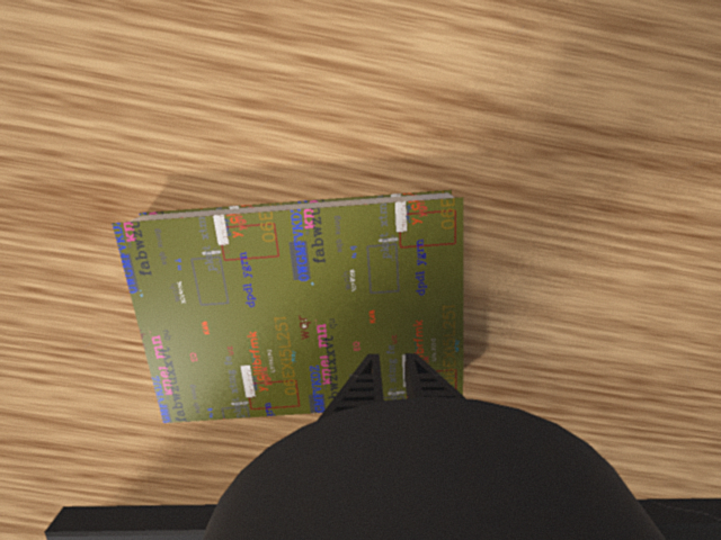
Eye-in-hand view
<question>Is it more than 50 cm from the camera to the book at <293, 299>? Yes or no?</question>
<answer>no</answer>
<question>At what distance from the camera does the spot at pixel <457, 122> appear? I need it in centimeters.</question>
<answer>approx. 22.4 cm</answer>
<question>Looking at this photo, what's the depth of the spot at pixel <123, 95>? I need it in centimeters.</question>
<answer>approx. 21.9 cm</answer>
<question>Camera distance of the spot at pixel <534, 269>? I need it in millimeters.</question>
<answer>approx. 250 mm</answer>
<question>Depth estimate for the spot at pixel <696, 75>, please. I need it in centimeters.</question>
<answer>approx. 21.8 cm</answer>
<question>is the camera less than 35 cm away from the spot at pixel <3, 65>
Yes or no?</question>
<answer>yes</answer>
